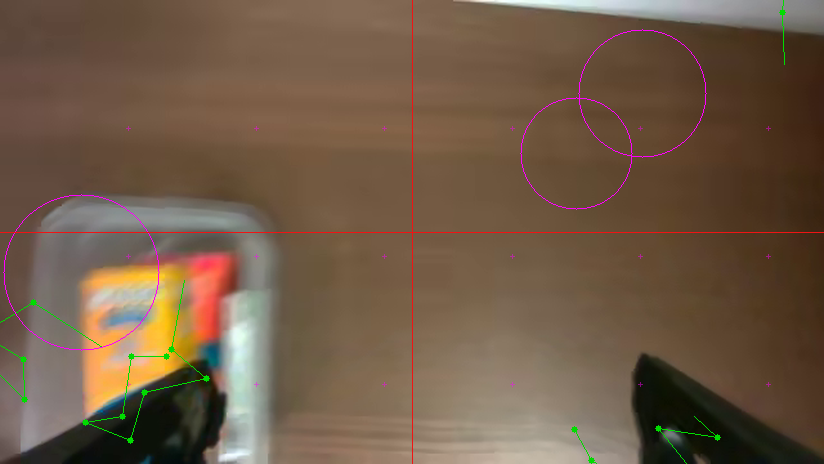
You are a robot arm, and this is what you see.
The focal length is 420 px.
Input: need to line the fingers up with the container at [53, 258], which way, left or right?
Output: My answer: left.
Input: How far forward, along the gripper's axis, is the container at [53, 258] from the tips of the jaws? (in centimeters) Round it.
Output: That'd be 17 cm.
